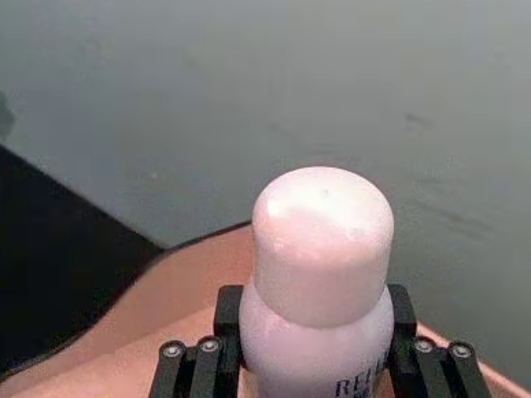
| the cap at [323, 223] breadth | 3.1 cm |
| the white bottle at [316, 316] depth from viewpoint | 12.4 cm |
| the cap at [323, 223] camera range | 12.1 cm |
